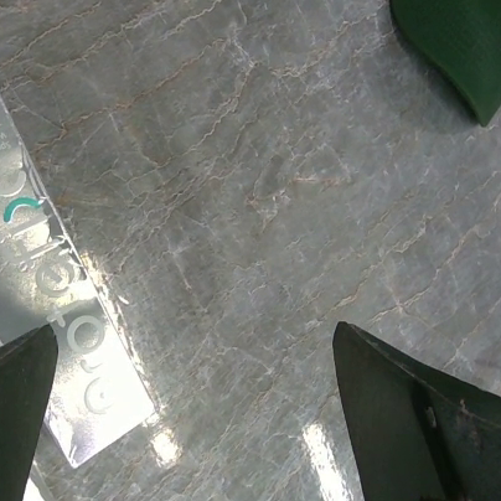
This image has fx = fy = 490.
Would the horizontal pixel coordinate of the centre be larger than that of the green cap seen at (480, 27)? -> no
If a tool sits on the left side of the green cap seen at (480, 27) in the camera's view and pushes it sideways, will the green cap seen at (480, 27) move away from the gripper? -> yes
